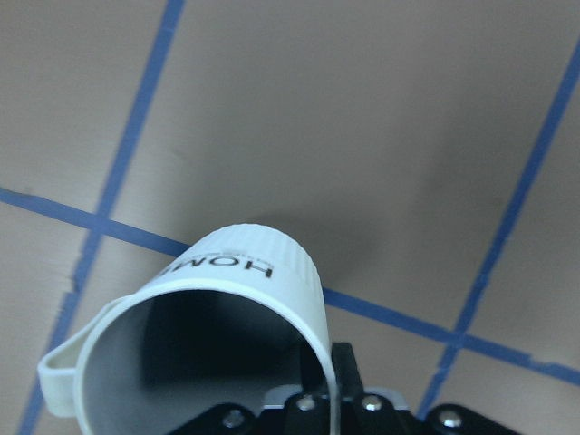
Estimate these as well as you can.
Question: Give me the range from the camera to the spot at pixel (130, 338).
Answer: The picture puts the spot at pixel (130, 338) at a depth of 17.5cm.

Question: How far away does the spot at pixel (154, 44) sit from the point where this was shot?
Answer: The spot at pixel (154, 44) lies at roughly 24.0cm from the camera.

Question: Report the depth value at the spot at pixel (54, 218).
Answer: Seen from the camera, the spot at pixel (54, 218) lies at a depth of 24.6cm.

